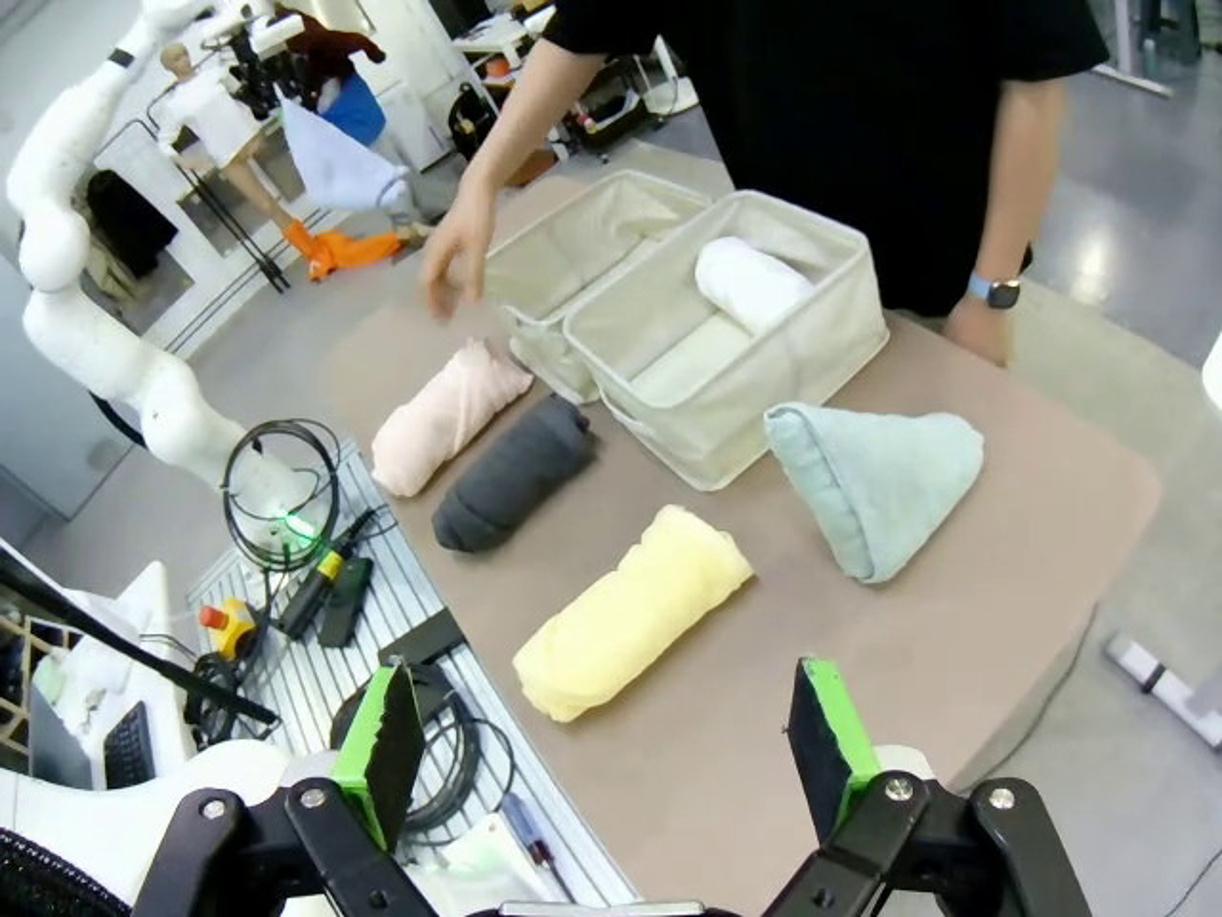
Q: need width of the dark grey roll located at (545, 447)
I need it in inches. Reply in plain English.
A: Around 3.4 in, I'd say.
